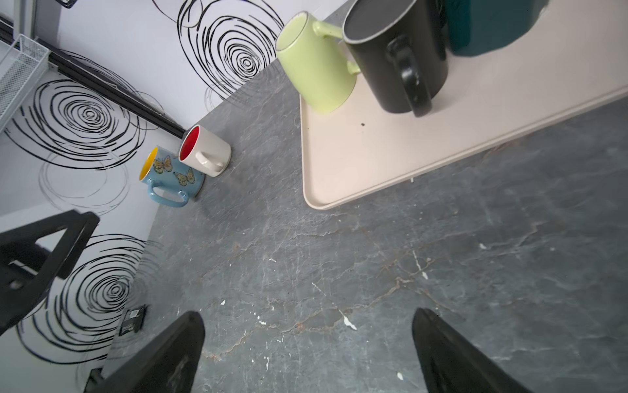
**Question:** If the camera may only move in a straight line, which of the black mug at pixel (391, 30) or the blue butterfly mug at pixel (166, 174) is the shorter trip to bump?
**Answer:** the black mug

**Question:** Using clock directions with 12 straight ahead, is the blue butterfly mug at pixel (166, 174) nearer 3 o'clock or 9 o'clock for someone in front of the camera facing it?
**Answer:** 3 o'clock

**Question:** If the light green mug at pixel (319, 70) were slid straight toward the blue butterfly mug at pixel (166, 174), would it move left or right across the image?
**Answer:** left

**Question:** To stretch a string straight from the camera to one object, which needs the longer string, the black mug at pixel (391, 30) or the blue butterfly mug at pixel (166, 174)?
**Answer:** the blue butterfly mug

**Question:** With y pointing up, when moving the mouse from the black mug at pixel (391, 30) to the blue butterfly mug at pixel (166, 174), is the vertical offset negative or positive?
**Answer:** negative

